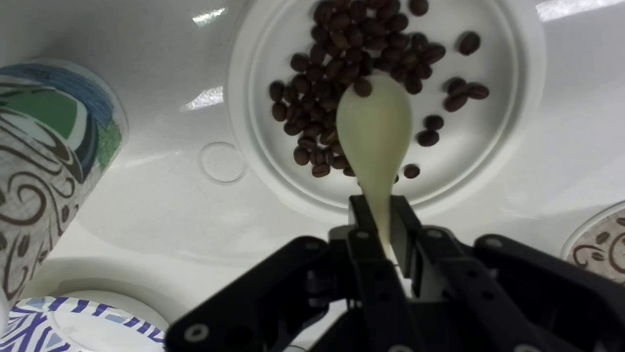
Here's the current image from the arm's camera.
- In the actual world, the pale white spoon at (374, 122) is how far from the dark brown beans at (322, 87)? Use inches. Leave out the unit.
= 1.3
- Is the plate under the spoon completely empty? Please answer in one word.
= No
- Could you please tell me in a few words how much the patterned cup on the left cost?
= The photo can't show its price.
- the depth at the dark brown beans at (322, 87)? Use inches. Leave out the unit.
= 7.1
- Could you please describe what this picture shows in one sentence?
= A black robotic gripper holds a pale spoon over a white plate of dark brown beans, with a patterned cup and other patterned items nearby on a white surface.
